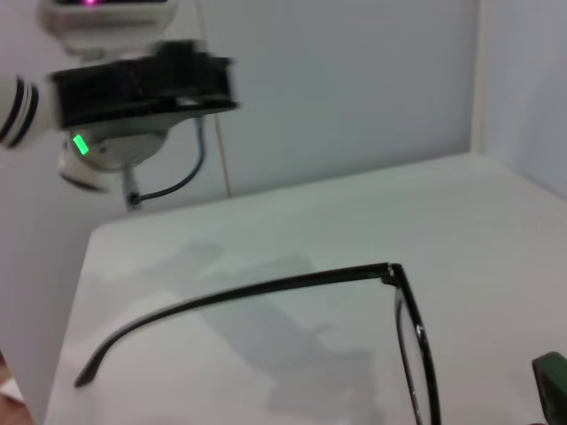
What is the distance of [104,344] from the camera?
49.3 centimetres

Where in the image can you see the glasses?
(240,293)

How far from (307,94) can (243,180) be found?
0.157m

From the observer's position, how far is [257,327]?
49.8 cm

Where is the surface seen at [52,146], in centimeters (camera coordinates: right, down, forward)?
(-30.9, -8.8, 70.6)

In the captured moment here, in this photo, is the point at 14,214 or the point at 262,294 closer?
the point at 262,294

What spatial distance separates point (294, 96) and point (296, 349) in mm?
416

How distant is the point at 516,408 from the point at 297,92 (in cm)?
51.2

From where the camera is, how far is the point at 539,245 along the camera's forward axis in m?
0.583

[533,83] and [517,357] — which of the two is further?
[533,83]

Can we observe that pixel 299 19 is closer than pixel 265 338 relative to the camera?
No

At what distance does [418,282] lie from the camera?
0.540 meters

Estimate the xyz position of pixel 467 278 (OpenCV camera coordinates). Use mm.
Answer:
(178, 65, 540)

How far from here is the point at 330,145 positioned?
80.7cm

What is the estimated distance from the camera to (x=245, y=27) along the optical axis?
2.355 feet

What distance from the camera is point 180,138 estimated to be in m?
0.748

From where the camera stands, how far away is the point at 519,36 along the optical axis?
662 mm

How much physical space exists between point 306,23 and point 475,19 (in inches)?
9.50

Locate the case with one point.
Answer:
[554, 385]
